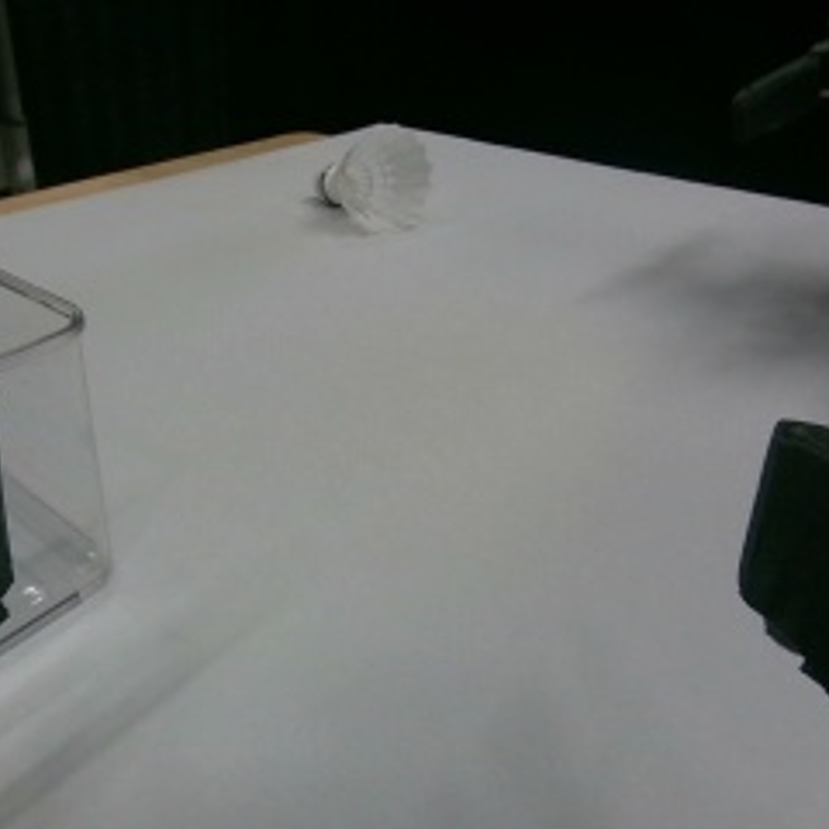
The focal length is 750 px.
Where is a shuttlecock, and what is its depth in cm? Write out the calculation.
Position in the image: (378, 174)
Opposite edges: (319, 177), (430, 177)
Apparent size = 430 − 319 = 111 px
Physical size ≈ 7.0 cm
Distance from the camera = focal length × physical size / apparent size = 750 × 7.0 / 111 = 47.3 cm
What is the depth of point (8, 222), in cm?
44.5
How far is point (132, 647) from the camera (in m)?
0.190
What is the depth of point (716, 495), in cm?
25.1
